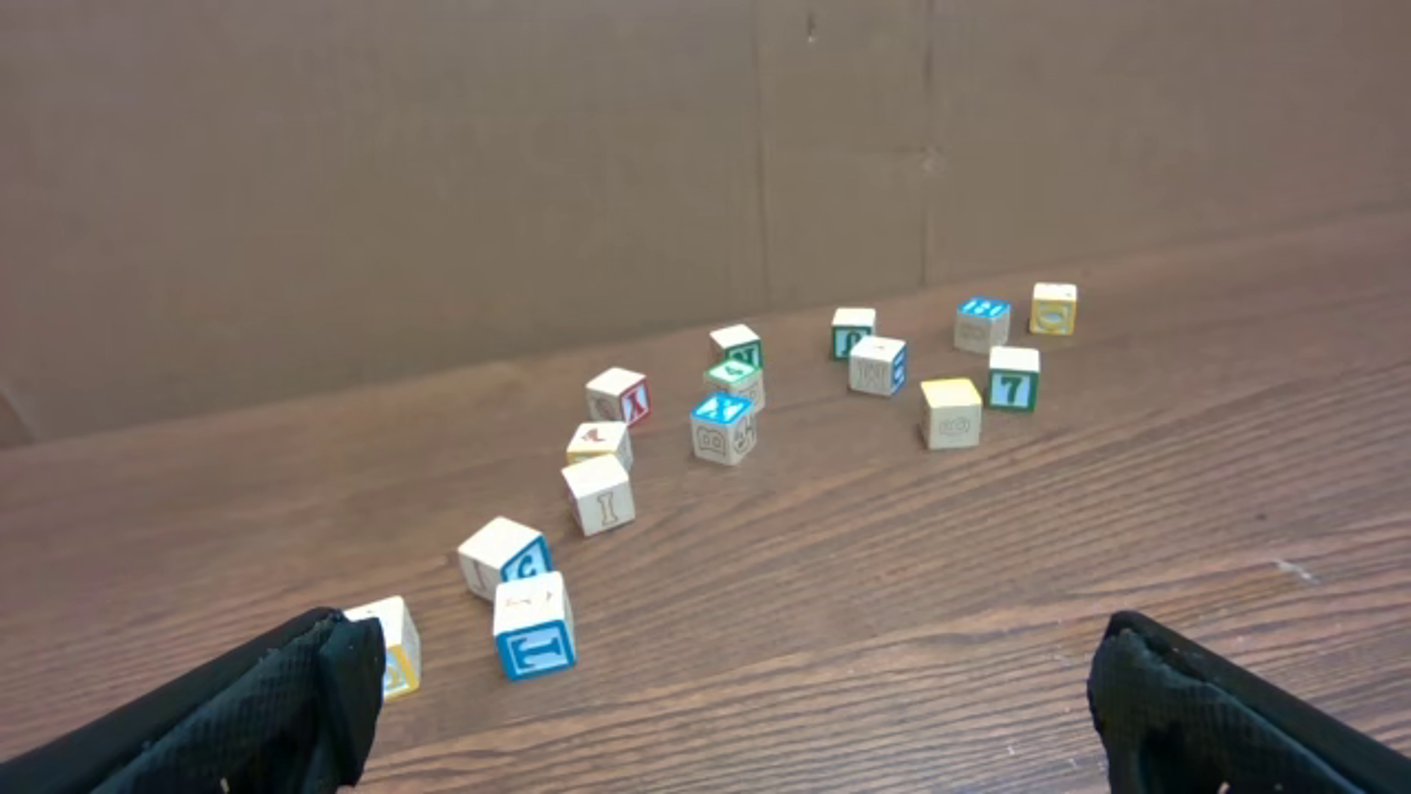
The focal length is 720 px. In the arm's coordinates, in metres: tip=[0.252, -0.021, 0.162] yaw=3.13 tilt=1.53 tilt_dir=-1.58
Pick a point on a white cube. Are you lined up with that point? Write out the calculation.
White cube: pixel (600, 486)
Going straight down, the gripper lands: below the image
Gap right in the image ≈ -0.070 m
Gap up in the image ≈ 0.248 m
Image right, in the arm's axes = (cos(yaw), sin(yaw)) = (cos(3.13), sin(3.13)) = (-1.000, 0.012)
Image up, in the arm's axes = (-sin(yaw), cos(yaw)) = (-0.012, -1.000)
Move = gap right × image right + gap up × image up = -0.070 × (-1.000, 0.012) + 0.248 × (-0.012, -1.000) = (0.067, -0.249) m
Goal = tip + move = (0.252, -0.021) + (0.067, -0.249) = (0.319, -0.270) m
Distance to move = √(0.067² + (-0.249)²) = 0.258 m
Lined up (within 0.02 m)? 0.258 ≥ 0.02, so no
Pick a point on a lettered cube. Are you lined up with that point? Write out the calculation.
Lettered cube: pixel (536, 647)
Going straight down, the gripper lands: below the image
Gap right in the image ≈ -0.086 m
Gap up in the image ≈ 0.150 m
Image right, in the arm's axes = (cos(yaw), sin(yaw)) = (cos(3.13), sin(3.13)) = (-1.000, 0.012)
Image up, in the arm's axes = (-sin(yaw), cos(yaw)) = (-0.012, -1.000)
Move = gap right × image right + gap up × image up = -0.086 × (-1.000, 0.012) + 0.150 × (-0.012, -1.000) = (0.084, -0.151) m
Goal = tip + move = (0.252, -0.021) + (0.084, -0.151) = (0.336, -0.172) m
Distance to move = √(0.084² + (-0.151)²) = 0.173 m
Lined up (within 0.02 m)? 0.173 ≥ 0.02, so no
